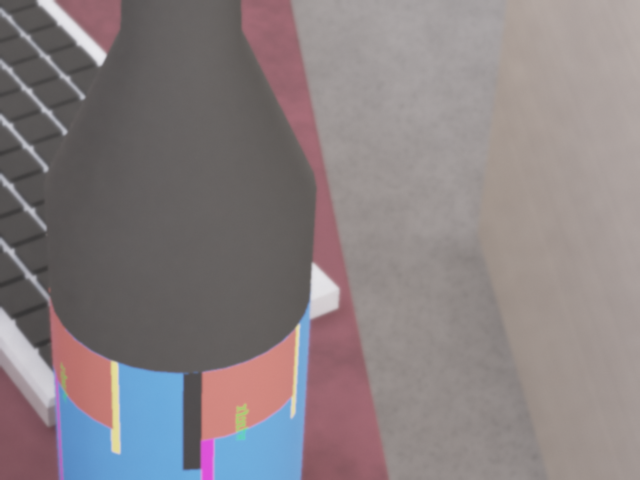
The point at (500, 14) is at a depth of 2300mm.
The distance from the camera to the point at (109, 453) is 570mm.
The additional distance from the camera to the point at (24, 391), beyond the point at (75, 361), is 184mm.
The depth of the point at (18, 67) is 882mm.
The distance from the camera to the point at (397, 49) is 2234mm.
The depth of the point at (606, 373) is 1523mm.
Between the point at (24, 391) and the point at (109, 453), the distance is 179mm.
